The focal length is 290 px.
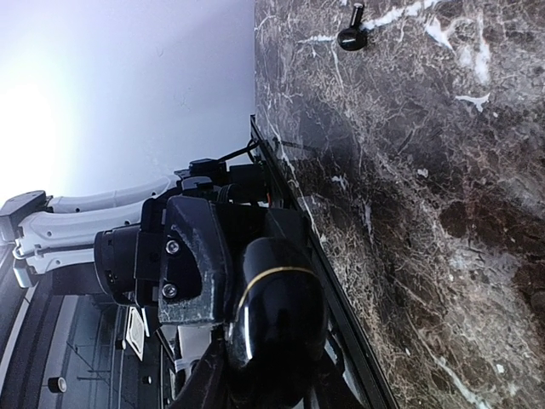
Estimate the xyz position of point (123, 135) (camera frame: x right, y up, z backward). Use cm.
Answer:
(-31.3, 15.3, -58.2)

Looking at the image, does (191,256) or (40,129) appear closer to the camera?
(191,256)

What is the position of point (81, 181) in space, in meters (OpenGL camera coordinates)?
(-0.446, 0.059, -0.615)

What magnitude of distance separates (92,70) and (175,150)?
0.261 metres

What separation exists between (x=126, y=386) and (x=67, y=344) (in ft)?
4.038

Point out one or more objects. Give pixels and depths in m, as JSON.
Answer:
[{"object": "glossy black charging case", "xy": [277, 315], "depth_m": 0.068}]

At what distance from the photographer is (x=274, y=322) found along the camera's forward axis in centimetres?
6.8

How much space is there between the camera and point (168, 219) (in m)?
0.133

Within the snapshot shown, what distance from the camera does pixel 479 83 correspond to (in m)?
0.082

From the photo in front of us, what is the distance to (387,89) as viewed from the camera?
0.469 feet

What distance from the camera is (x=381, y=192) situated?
165 mm

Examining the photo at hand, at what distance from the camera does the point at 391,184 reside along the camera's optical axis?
0.155m

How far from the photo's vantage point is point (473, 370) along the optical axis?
9.2 cm

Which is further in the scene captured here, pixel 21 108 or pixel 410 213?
pixel 21 108

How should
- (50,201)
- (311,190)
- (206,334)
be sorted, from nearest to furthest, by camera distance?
(206,334) → (311,190) → (50,201)

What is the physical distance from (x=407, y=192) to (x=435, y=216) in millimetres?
24

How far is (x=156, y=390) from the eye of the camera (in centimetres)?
399.5

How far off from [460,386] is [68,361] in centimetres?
414.6
